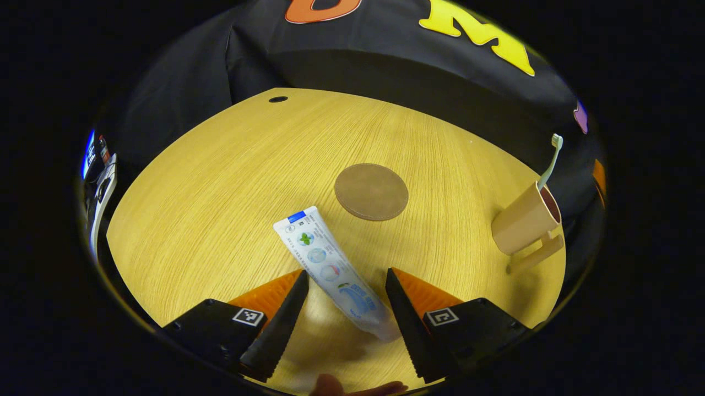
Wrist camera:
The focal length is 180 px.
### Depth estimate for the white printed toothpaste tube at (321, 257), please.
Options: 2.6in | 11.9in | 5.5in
5.5in

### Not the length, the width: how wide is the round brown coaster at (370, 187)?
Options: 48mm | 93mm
93mm

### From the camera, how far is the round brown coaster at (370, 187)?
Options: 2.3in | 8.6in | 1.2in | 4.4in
8.6in

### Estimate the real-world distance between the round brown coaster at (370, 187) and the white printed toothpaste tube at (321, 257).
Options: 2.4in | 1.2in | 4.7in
4.7in

